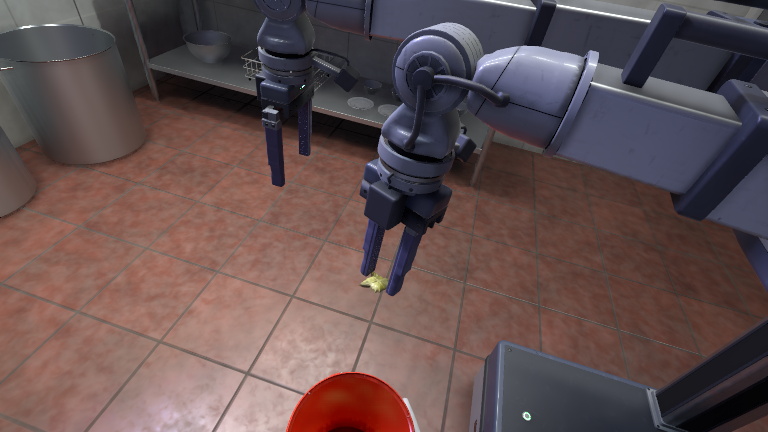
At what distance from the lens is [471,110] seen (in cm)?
27.2

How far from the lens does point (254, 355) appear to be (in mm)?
1163

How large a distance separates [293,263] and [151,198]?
0.725 m

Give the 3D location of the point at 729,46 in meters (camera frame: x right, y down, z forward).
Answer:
(0.199, -0.097, 0.213)

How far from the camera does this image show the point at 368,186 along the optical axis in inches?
14.47

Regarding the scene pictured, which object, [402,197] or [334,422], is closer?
[402,197]

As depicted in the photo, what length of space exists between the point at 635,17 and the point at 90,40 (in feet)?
7.266

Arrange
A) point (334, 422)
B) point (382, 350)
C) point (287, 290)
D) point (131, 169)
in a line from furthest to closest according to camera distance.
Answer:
1. point (131, 169)
2. point (287, 290)
3. point (382, 350)
4. point (334, 422)

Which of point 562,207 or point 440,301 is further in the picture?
point 562,207

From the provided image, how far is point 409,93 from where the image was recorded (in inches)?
11.12

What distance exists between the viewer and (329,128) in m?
2.241

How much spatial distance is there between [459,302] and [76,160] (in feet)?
5.908

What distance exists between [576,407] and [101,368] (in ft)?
4.277

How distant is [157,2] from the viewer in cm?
225.5

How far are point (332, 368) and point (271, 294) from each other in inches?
14.00

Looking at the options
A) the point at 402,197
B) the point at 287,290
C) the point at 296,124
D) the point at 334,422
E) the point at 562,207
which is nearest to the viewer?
the point at 402,197

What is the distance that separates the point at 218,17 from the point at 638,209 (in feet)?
9.089

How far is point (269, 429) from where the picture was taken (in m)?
1.017

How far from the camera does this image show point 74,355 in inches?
43.05

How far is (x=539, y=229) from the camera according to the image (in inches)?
70.70

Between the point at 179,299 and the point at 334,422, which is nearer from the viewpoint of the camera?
the point at 334,422

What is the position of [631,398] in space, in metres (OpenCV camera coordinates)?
(0.630, 0.465, 0.943)

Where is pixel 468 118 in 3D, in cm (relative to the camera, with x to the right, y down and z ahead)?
(47.1, -54.4, 206.7)
